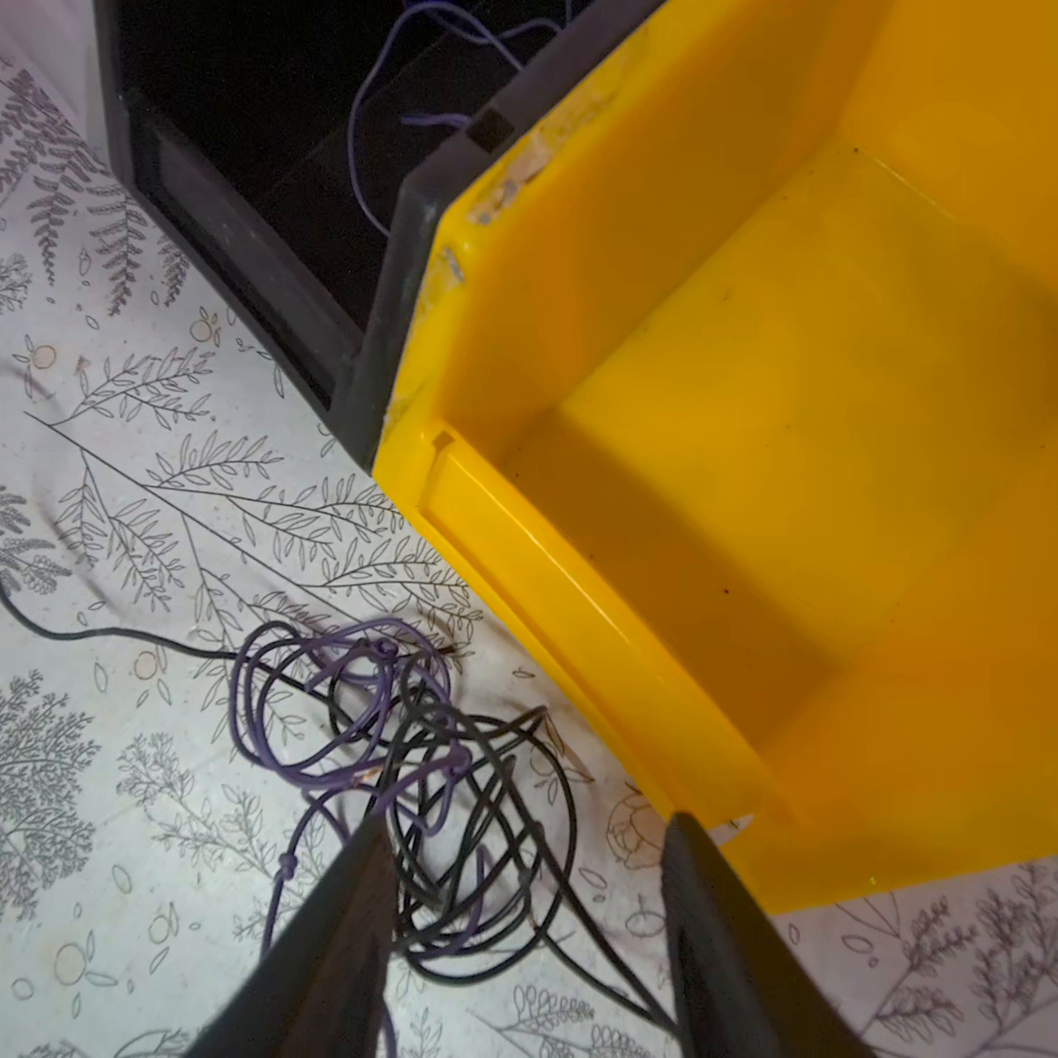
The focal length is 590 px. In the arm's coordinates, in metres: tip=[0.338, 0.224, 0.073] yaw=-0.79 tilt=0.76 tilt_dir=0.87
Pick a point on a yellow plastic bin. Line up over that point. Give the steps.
Yellow plastic bin: at (517, 566)
Where the gripper would land: (551, 800)
Gap right in the picture ≈ -0.004 m
Gap up in the picture ≈ 0.048 m
Picture right, in the arm's axes = (cos(yaw), sin(yaw)) = (cos(-0.79), sin(-0.79)) = (0.704, -0.710)
Picture up, in the arm's axes = (-sin(yaw), cos(yaw)) = (0.710, 0.704)
Move = gap right × picture right + gap up × picture up = -0.004 × (0.704, -0.710) + 0.048 × (0.710, 0.704) = (0.031, 0.037) m
Goal = tip + move = (0.338, 0.224) + (0.031, 0.037) = (0.369, 0.261) m
Distance to move = √(0.031² + 0.037²) = 0.048 m
Lined up before the move (within 0.02 m)? 0.048 ≥ 0.02, so no
